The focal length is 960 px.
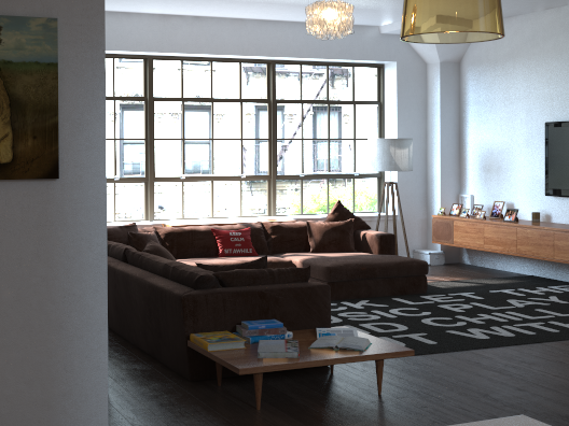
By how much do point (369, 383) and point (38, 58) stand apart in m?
3.26

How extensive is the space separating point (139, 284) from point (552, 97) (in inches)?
227

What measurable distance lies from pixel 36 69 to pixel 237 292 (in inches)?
113

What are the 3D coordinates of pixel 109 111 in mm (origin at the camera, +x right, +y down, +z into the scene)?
(-2001, -1164, 10858)

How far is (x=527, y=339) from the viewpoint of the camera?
726 centimetres

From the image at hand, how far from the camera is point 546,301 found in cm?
903

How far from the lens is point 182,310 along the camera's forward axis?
5929 mm

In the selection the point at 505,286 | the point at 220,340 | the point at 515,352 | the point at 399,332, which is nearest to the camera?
the point at 220,340

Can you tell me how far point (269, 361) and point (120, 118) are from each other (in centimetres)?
618

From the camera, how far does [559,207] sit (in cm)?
1048

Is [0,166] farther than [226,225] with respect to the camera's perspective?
No

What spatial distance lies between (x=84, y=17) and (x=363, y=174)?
8.87m

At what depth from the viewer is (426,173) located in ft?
40.3

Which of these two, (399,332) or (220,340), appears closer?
(220,340)

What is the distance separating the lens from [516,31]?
11013 millimetres

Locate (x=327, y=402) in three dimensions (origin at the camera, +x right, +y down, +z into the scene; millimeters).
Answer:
(242, 1080, 5499)

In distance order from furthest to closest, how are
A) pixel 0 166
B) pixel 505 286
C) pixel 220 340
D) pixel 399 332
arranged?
pixel 505 286, pixel 399 332, pixel 220 340, pixel 0 166

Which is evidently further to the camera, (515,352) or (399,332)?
(399,332)

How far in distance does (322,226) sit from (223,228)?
108cm

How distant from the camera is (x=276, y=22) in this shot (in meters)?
11.3

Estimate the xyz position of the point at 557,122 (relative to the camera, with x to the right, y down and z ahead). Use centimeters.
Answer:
(296, -99, 1034)

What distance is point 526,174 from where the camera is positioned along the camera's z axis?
11.0 metres

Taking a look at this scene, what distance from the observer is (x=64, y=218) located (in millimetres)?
3608
